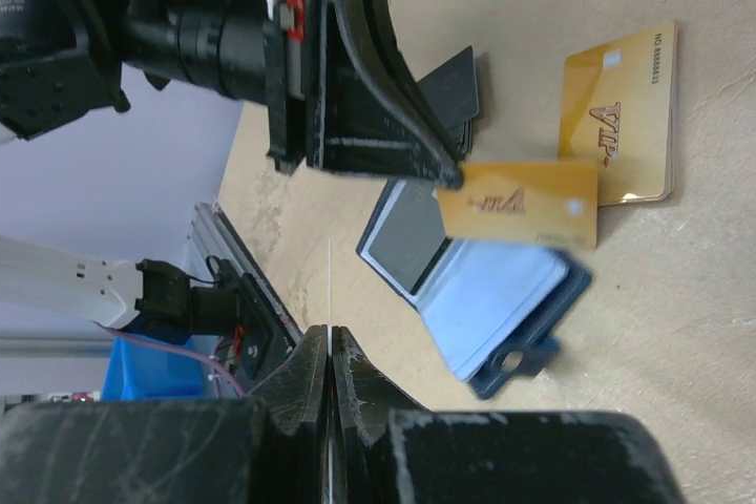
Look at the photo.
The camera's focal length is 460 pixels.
> How long is it, the gold card at pixel <621, 74> (millimetres)?
87
> What is the depth value of the gold card at pixel <621, 74> (millimetres)?
231
> More than 32 mm wide: is that true of the gold card at pixel <621, 74>?
Yes
